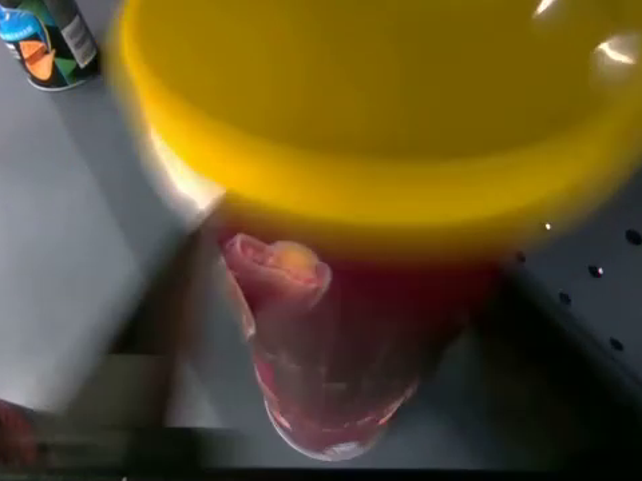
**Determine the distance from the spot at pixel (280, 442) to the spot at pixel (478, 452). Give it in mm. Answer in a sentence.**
A straight line from the spot at pixel (280, 442) to the spot at pixel (478, 452) would be 91 mm long.

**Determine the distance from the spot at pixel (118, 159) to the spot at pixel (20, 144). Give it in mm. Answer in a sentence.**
A straight line from the spot at pixel (118, 159) to the spot at pixel (20, 144) would be 83 mm long.

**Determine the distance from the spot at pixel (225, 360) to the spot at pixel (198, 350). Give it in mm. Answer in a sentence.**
A straight line from the spot at pixel (225, 360) to the spot at pixel (198, 350) would be 16 mm long.

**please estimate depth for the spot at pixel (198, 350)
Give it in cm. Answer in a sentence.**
Relative to the camera, the spot at pixel (198, 350) sits at a depth of 23.5 cm.

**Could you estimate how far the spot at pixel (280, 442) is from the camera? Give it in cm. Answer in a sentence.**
The spot at pixel (280, 442) appears at a camera distance of 21.0 cm.

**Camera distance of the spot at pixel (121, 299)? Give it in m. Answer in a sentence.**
From the viewpoint of this photo, the spot at pixel (121, 299) is 0.249 m away.

